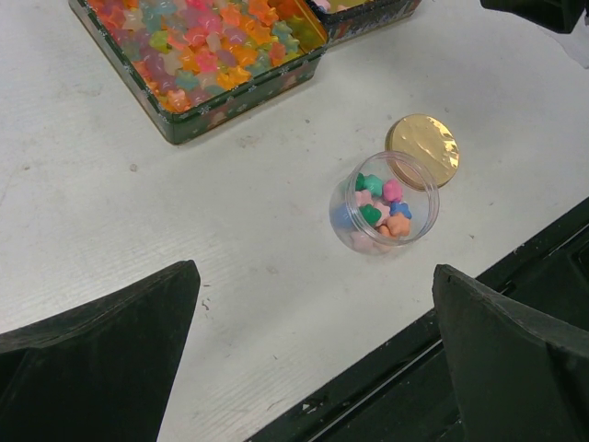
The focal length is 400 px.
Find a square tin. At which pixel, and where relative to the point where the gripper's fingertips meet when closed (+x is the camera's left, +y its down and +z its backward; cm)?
(225, 106), offset (6.5, -11.6, -19.6)

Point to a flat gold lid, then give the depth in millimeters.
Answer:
[422,147], 411 millimeters

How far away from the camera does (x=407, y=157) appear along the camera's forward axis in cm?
34.7

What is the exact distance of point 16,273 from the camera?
0.307 m

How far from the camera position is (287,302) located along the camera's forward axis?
1.143 ft

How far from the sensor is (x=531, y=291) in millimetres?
413

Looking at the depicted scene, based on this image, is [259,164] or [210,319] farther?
[259,164]

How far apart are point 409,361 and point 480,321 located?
29.2 cm

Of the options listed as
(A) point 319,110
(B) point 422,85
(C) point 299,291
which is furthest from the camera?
(B) point 422,85

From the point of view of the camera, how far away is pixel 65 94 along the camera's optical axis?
34.9 centimetres

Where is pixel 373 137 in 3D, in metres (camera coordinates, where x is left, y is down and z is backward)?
(-0.083, -0.087, -0.412)

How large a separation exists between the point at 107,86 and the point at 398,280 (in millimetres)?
316

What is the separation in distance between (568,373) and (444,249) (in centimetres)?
35.6

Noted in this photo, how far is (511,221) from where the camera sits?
430 mm

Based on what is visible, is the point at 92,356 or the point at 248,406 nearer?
the point at 92,356

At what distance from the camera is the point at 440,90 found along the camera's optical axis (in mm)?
452

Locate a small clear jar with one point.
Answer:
[385, 204]

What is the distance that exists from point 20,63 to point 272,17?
225 millimetres

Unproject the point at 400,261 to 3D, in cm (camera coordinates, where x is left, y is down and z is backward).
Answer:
(-10.5, 4.0, -38.5)

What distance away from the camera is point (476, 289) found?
4.19 inches
